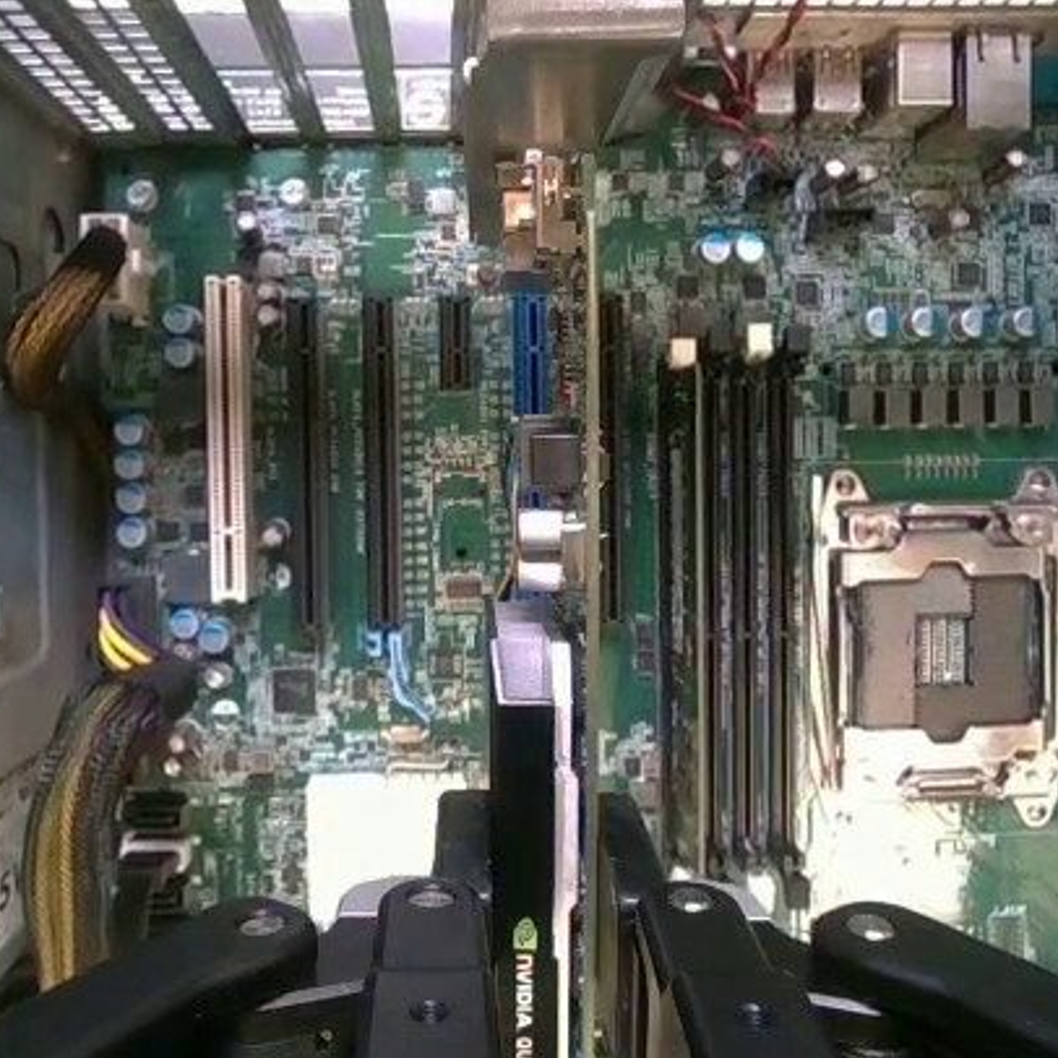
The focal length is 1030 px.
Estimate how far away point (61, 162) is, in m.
0.267
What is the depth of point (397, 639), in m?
0.284
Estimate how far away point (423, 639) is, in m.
0.285
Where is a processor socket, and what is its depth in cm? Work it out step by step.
Pixel: (947, 603)
Endpoints: (944, 504), (944, 798)
Apparent span = 798 − 504 = 294 px
True span ≈ 8.3 cm
Depth = focal length × true span ÷ apparent span = 1030 × 8.3 ÷ 294 = 29.1 cm
